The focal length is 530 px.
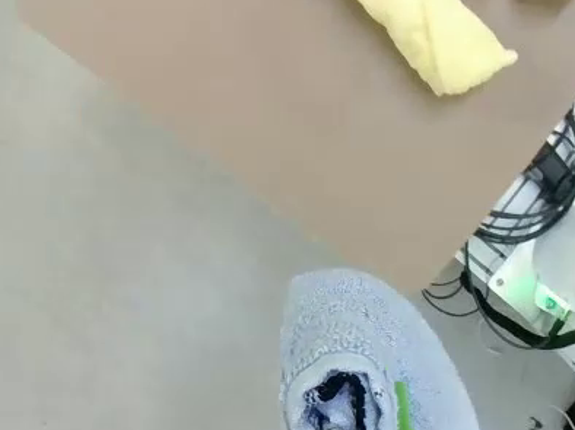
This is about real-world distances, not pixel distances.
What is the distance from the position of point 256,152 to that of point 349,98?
0.374 feet

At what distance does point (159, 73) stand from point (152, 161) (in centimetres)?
100.0

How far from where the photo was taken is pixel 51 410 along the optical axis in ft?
5.200

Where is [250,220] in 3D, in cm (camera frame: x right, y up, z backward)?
(-10.9, -1.6, -154.7)

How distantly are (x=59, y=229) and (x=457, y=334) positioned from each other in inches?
47.63

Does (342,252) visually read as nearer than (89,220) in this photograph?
Yes

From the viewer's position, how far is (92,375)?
5.177ft

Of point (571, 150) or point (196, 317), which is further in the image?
point (196, 317)

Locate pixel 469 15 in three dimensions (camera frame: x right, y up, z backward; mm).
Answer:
(169, 192, -458)

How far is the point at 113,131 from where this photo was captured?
1466 millimetres

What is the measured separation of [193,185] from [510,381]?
3.659 ft

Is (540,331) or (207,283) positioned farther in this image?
(207,283)

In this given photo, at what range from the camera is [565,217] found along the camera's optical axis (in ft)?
2.142

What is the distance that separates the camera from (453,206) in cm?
57.0

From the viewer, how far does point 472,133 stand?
1.850ft

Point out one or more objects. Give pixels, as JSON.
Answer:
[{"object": "periwinkle towel", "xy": [348, 354]}]

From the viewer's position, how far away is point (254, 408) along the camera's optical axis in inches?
65.13

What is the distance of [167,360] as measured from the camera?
1.596 meters
